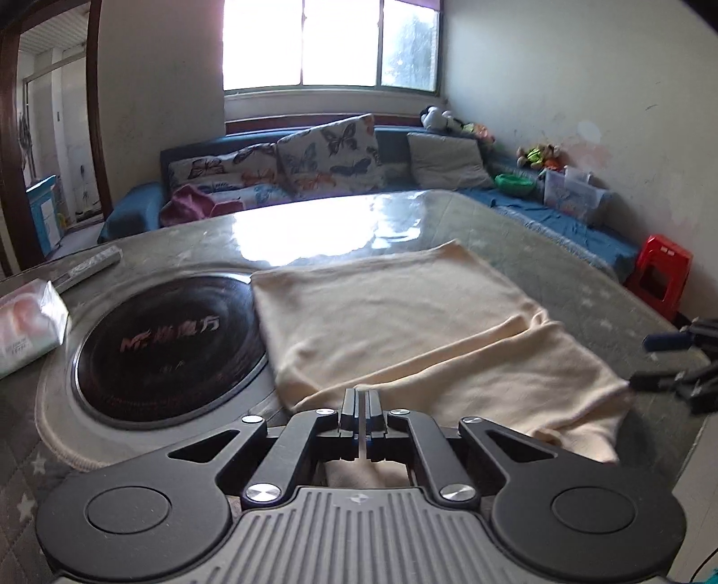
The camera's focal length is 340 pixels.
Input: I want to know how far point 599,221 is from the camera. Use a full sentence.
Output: Looking through the camera, point 599,221 is about 1.60 m away.
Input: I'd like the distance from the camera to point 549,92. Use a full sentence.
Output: The camera depth at point 549,92 is 1.69 m.
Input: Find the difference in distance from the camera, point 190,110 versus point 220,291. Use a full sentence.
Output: Point 190,110 is more remote from the camera than point 220,291 by 1.09 m.
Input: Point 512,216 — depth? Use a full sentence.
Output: The camera is separated from point 512,216 by 1.56 m.
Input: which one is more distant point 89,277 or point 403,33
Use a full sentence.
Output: Out of point 89,277 and point 403,33, the one further from the camera is point 403,33.
